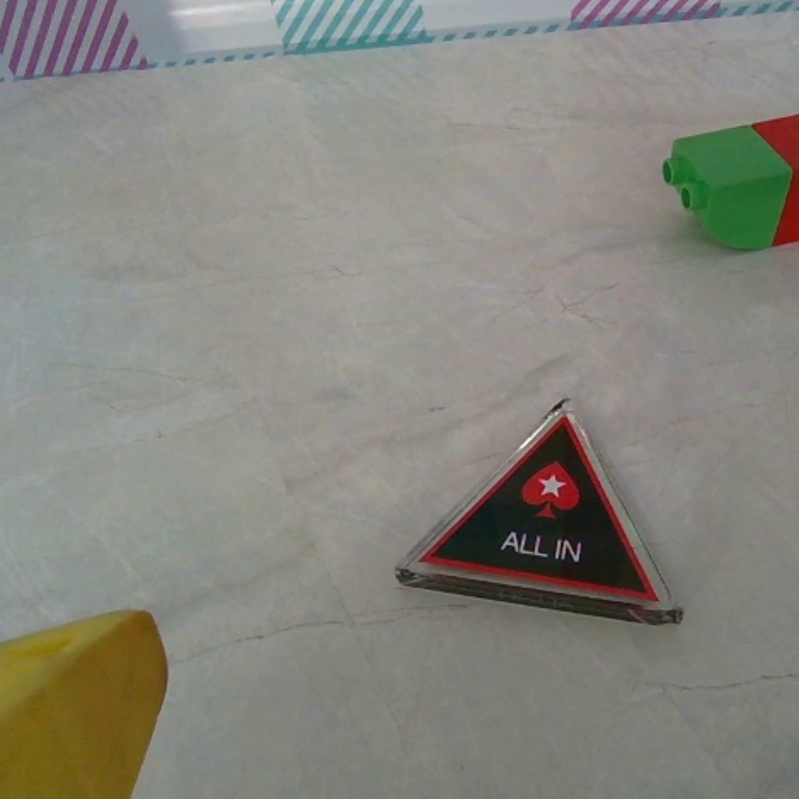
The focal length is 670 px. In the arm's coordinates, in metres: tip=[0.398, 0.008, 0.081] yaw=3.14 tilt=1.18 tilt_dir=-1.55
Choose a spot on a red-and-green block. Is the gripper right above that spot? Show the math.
Red-and-green block: pixel (784, 172)
Spot straight below the gripper: (516, 764)
Error right in the image ~ 0.097 m
Error up in the image ~ 0.164 m
Image right, in the arm's axes = (cos(yaw), sin(yaw)) = (cos(3.14), sin(3.14)) = (-1.000, 0.002)
Image up, in the arm's axes = (-sin(yaw), cos(yaw)) = (-0.002, -1.000)
Move = error right * image right + error up * image up = 0.097 * (-1.000, 0.002) + 0.164 * (-0.002, -1.000) = (-0.097, -0.164) m
Goal = tip + move = (0.398, 0.008) + (-0.097, -0.164) = (0.301, -0.156) m
Distance to move = sqrt((-0.097)**2 + (-0.164)**2) = 0.191 m
Lined up (within 0.02 m)? 0.191 >= 0.02, so no
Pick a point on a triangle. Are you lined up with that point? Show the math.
Triangle: pixel (544, 528)
Spot straight below the gripper: (516, 764)
Error right in the image ~ 0.009 m
Error up in the image ~ 0.052 m
Image right, in the arm's axes = (cos(yaw), sin(yaw)) = (cos(3.14), sin(3.14)) = (-1.000, 0.002)
Image up, in the arm's axes = (-sin(yaw), cos(yaw)) = (-0.002, -1.000)
Move = error right * image right + error up * image up = 0.009 * (-1.000, 0.002) + 0.052 * (-0.002, -1.000) = (-0.009, -0.052) m
Goal = tip + move = (0.398, 0.008) + (-0.009, -0.052) = (0.389, -0.044) m
Distance to move = sqrt((-0.009)**2 + (-0.052)**2) = 0.053 m
Lined up (within 0.02 m)? 0.053 >= 0.02, so no
